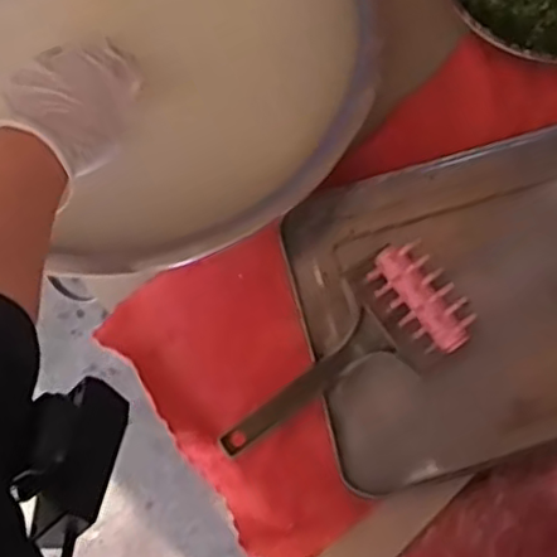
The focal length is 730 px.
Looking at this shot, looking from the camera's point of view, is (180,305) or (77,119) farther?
(180,305)

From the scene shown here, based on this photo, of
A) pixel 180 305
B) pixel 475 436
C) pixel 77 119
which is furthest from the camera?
pixel 180 305

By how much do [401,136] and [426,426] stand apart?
0.232 m

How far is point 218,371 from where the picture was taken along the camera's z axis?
1.911ft

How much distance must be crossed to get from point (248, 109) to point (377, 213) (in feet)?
0.445

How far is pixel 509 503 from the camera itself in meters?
0.530

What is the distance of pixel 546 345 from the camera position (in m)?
0.540

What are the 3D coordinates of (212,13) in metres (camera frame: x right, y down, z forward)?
(-0.053, -0.209, 0.569)

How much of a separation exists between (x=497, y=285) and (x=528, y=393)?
3.25 inches

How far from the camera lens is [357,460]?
546 mm

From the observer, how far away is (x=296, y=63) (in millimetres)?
585

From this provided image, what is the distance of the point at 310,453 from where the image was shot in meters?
0.552

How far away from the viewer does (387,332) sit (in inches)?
21.04

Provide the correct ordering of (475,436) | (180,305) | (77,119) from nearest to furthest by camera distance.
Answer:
(77,119)
(475,436)
(180,305)

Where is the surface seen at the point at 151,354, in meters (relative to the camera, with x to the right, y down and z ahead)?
(-0.095, 0.056, 0.578)

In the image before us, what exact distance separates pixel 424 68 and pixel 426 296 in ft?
0.646

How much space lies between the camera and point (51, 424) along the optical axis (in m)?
0.351

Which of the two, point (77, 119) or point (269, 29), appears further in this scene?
point (269, 29)

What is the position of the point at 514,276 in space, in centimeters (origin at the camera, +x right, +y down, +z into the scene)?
(18.3, -0.1, 55.6)

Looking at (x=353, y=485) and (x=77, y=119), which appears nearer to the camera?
(x=77, y=119)

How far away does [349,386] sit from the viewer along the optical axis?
1.814 ft

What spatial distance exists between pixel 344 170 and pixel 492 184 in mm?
120

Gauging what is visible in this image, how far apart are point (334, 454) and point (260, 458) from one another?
0.055m
